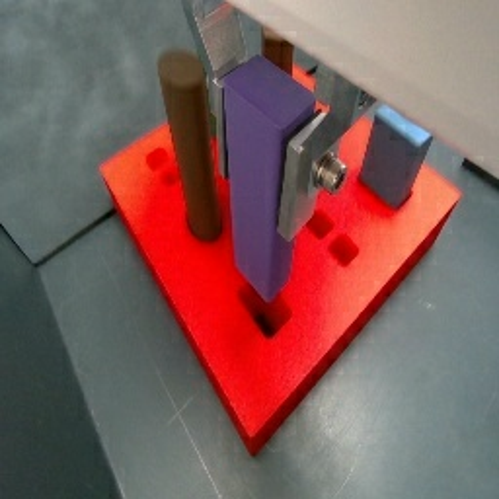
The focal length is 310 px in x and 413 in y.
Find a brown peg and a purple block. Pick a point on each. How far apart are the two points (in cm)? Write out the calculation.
Brown peg: pixel (182, 78), depth ≈ 16.6 cm
Purple block: pixel (264, 106), depth ≈ 11.5 cm
Offset across the image ≈ 5.1 cm
Depth offset = 16.6 - 11.5 = 5.1 cm
Distance = √(offset across the image² + depth offset²) = √(5.1² + 5.1²) = 7.2 cm
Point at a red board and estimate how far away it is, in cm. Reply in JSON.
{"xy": [260, 359], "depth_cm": 20.0}
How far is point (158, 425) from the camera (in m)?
0.230
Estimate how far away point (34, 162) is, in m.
0.291
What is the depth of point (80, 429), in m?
0.217
